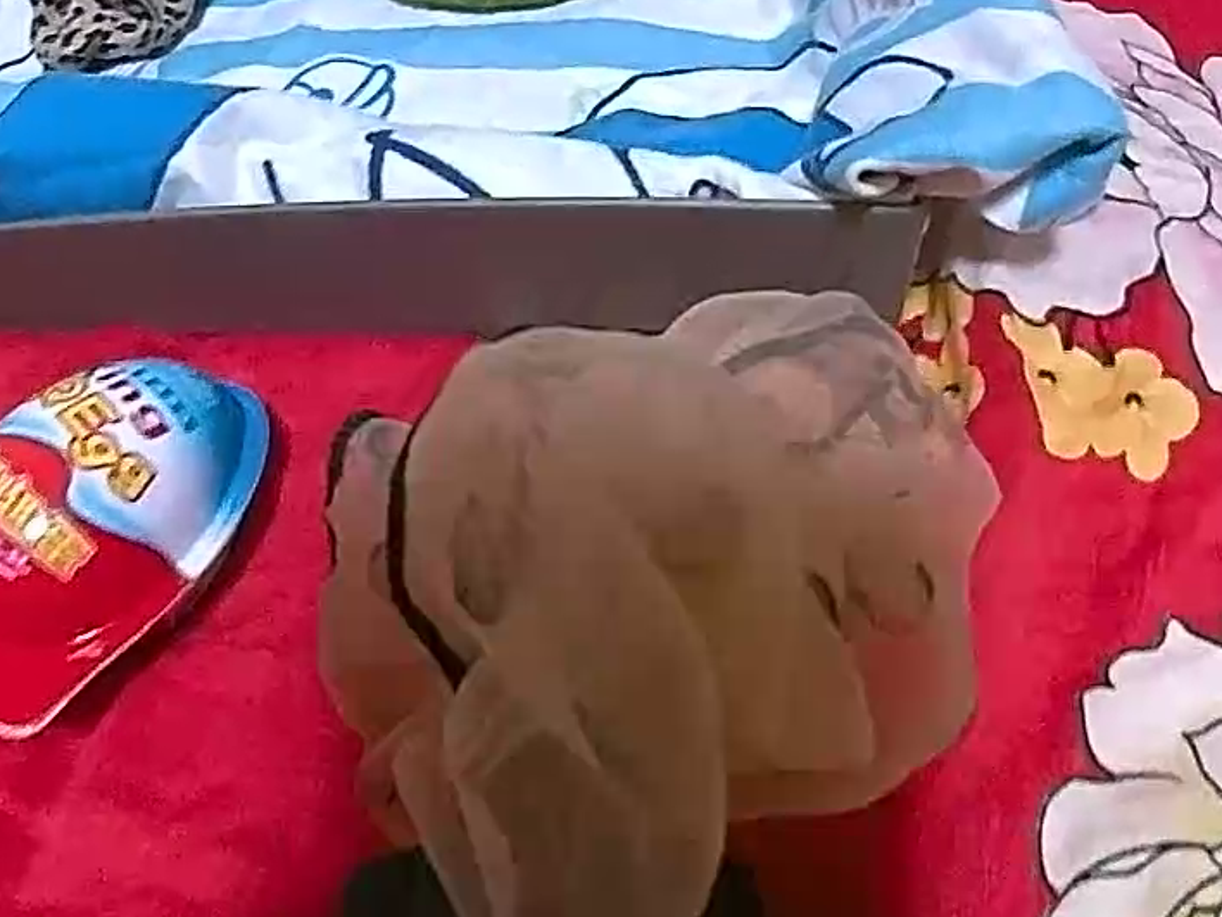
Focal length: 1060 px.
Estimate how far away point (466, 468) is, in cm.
9.4
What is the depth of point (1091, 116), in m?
0.15
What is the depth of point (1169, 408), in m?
0.17
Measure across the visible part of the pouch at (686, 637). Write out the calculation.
Actual size ≈ 5.3 cm
Opposite edges: (495, 340), (802, 817)
Size in the image = √((802 - 495)² + (817 - 340)²) = 567 px
